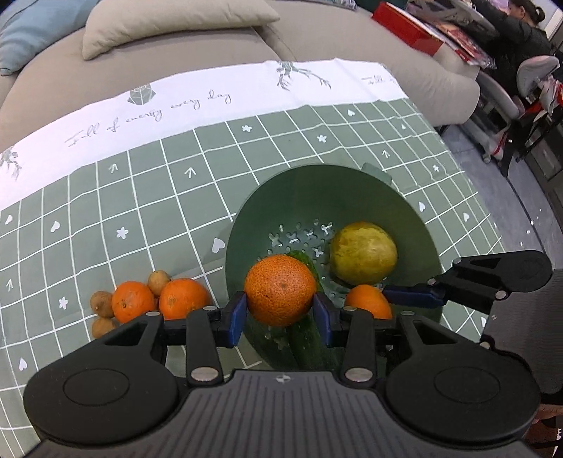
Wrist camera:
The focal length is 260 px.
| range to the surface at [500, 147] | 1102 mm |
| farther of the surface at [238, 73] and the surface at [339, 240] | the surface at [238, 73] |
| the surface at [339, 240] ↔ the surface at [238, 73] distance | 345 mm |
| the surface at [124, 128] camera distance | 299 mm |
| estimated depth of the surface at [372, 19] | 683 mm |
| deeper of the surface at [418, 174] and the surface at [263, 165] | the surface at [418, 174] |
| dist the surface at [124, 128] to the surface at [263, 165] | 212 mm |
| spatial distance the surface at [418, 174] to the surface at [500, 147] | 1380 mm |
